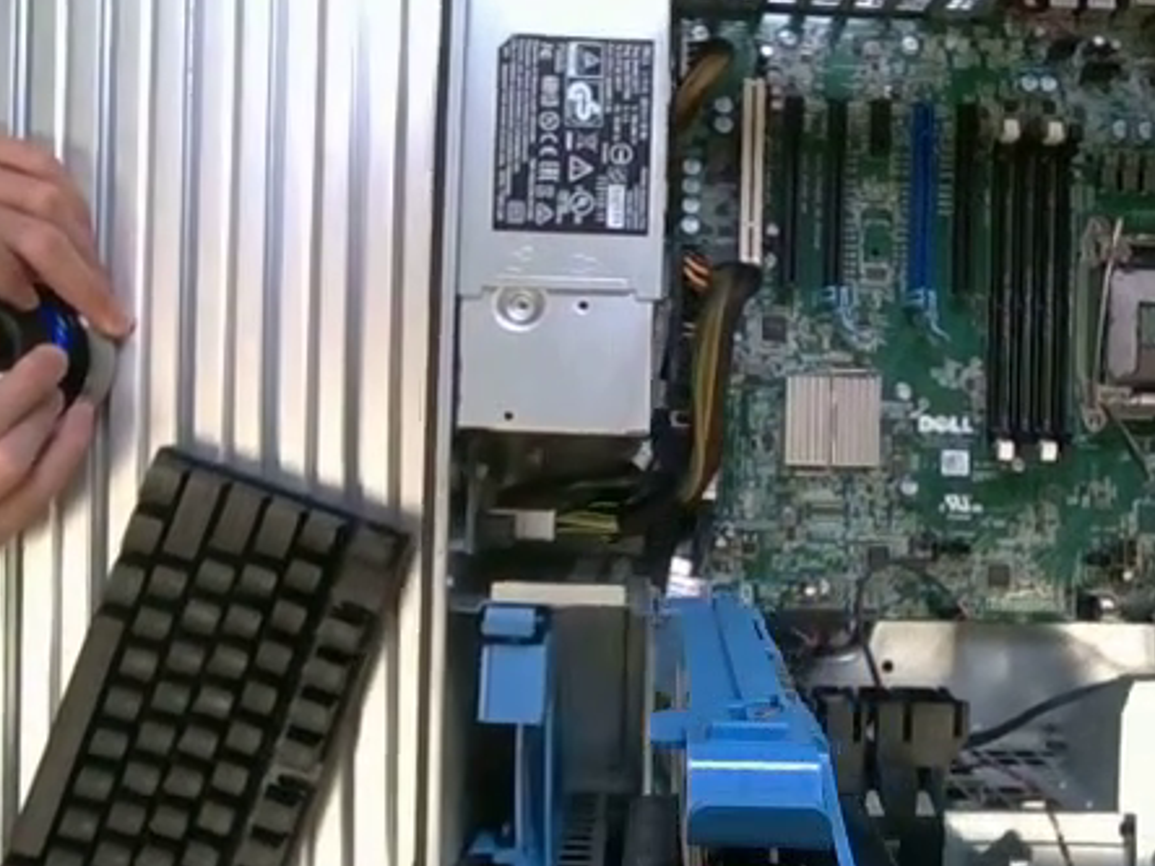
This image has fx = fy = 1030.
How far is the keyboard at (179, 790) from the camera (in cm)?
46.5
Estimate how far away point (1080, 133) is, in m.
0.47
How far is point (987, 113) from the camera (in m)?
0.49
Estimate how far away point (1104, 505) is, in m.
0.49
